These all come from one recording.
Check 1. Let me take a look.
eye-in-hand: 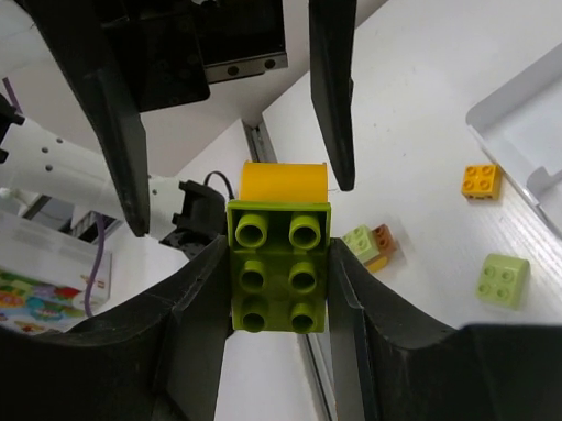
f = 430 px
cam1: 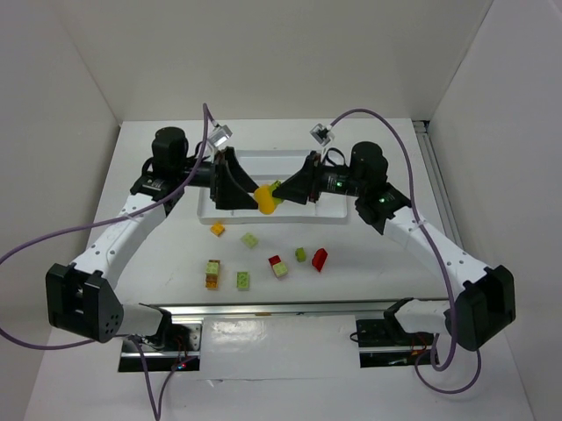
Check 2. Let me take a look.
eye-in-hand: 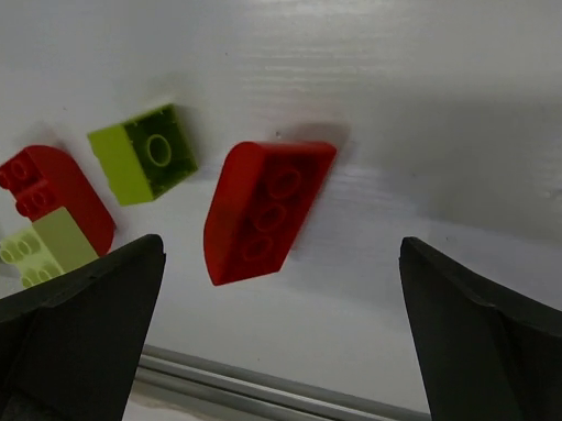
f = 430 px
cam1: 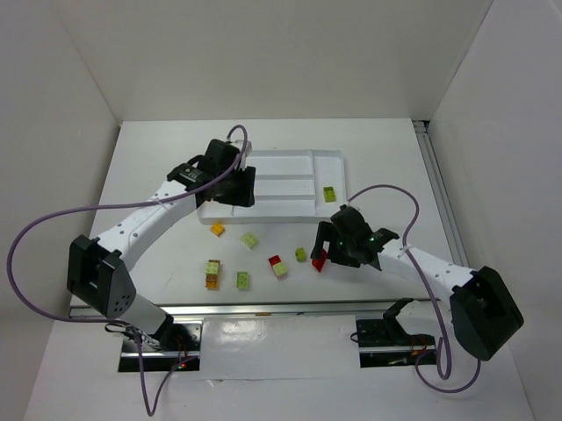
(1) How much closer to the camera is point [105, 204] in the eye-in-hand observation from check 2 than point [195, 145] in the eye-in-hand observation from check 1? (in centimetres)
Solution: 61.7 cm
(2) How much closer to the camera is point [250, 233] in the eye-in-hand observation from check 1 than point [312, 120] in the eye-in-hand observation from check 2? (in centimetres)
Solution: 2.4 cm
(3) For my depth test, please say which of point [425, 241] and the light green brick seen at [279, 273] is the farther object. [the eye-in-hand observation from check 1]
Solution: point [425, 241]
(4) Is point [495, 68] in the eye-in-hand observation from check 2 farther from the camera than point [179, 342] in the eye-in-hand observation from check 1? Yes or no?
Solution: yes
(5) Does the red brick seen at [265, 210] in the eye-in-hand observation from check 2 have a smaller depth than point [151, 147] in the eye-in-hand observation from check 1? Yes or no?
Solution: yes
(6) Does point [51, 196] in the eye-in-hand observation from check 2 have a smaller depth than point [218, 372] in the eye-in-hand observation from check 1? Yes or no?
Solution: no
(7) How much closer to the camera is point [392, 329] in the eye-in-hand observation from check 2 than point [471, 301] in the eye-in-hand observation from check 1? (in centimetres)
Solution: 21.2 cm
